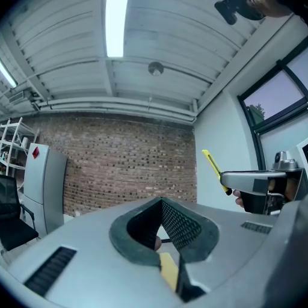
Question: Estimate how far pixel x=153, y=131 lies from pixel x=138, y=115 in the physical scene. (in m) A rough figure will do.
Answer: 0.48 meters

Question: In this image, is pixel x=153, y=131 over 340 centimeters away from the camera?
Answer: No

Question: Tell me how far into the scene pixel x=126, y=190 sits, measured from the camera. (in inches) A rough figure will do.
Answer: 57 inches

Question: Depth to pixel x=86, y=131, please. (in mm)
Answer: 1554 millimeters

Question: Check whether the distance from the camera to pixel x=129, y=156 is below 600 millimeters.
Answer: No

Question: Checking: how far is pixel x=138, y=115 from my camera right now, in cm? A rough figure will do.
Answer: 181 centimeters

